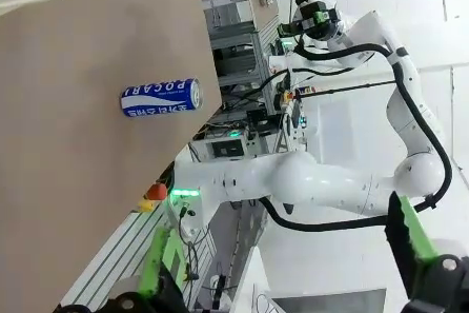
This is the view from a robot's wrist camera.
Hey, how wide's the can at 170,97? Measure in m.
roughly 0.048 metres
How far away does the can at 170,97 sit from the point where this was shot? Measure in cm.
roughly 59.3 centimetres
